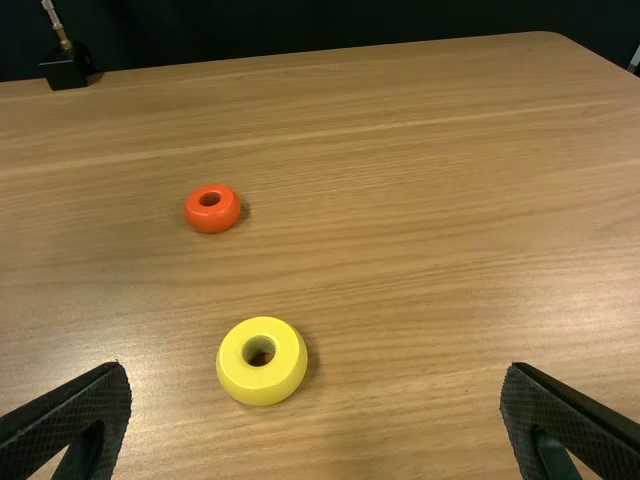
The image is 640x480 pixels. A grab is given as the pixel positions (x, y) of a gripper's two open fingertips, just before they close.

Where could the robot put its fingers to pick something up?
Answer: [[201, 389], [323, 349]]

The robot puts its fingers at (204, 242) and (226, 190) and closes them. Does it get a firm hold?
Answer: Yes

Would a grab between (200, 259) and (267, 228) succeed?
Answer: No

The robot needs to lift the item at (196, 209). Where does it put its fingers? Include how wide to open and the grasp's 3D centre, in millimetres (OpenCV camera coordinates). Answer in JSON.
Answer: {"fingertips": [[173, 225], [254, 204]], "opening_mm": 65, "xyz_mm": [-79, -22, 310]}

